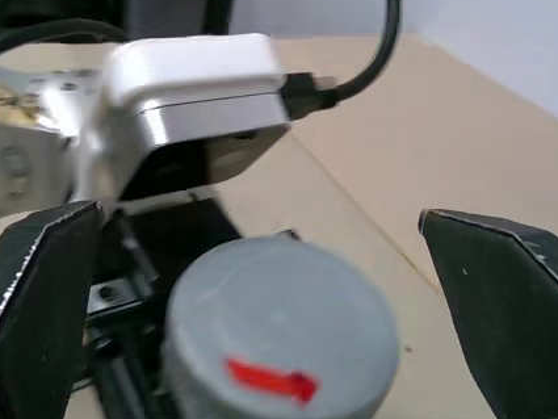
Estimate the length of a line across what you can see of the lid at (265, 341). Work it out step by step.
Physical size ≈ 4.7 cm
Endpoints: (175, 283), (375, 412)
Size in pixels = √((375 - 175)² + (412 - 283)²) = 238 px
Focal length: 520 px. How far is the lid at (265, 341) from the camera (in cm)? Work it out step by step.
Distance from the camera = focal length · physical size / size in pixels = 520 · 4.7 / 238 = 10.3 cm
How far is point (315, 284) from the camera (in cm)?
11.3
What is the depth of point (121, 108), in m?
0.121
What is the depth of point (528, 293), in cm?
7.2
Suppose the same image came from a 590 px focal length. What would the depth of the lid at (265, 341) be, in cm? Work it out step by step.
Distance from the camera = focal length · physical size / size in pixels = 590 · 4.7 / 238 = 11.7 cm
